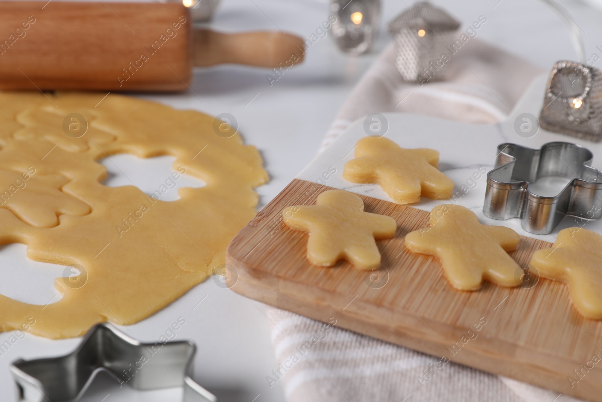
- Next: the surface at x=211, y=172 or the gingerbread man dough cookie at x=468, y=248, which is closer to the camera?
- the gingerbread man dough cookie at x=468, y=248
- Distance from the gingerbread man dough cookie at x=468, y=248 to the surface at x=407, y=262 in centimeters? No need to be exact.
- ~3 cm
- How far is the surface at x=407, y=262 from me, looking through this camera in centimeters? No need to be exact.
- ~42 cm
